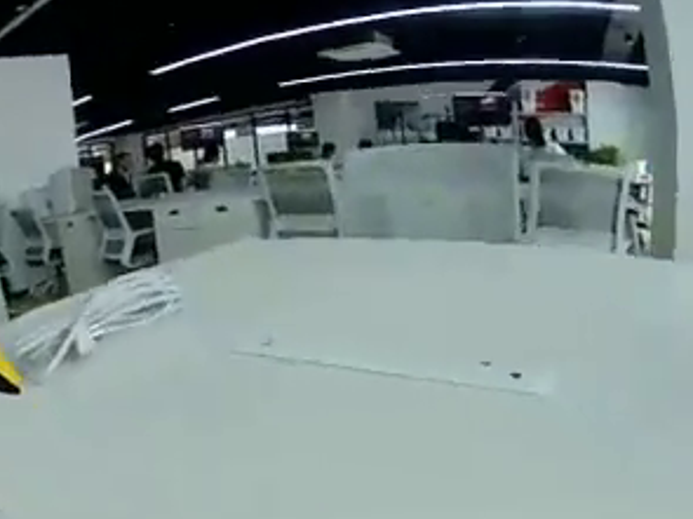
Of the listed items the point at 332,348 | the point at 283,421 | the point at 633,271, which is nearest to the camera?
the point at 283,421

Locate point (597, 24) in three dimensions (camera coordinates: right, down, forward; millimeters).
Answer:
(2639, -2579, 4321)

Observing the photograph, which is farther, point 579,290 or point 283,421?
point 579,290

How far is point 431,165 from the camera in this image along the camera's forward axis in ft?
3.936

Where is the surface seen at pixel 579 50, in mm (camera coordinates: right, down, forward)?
(2455, -2304, 4520)

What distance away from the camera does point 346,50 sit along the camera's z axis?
484.4cm

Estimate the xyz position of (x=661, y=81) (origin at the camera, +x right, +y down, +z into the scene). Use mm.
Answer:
(1668, -1031, 2138)

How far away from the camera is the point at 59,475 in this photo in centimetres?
24.8

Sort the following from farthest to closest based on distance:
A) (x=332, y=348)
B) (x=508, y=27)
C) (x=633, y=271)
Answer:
(x=508, y=27) > (x=633, y=271) > (x=332, y=348)

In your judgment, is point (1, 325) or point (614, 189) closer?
point (1, 325)

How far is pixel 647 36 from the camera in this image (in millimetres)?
2279

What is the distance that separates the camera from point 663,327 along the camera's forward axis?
17.65 inches

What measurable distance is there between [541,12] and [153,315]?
5.002m

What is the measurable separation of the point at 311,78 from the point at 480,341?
5051 millimetres

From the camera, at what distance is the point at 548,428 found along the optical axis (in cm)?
28.2

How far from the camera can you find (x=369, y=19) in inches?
178.75

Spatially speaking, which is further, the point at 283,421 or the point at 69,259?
the point at 69,259

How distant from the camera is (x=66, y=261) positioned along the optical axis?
3.324 m

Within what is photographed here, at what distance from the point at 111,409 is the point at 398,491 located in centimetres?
23.3

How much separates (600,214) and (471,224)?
3.666ft

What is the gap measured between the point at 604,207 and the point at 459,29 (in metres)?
3.607

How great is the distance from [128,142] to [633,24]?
215.94 inches

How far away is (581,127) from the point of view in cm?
461.8
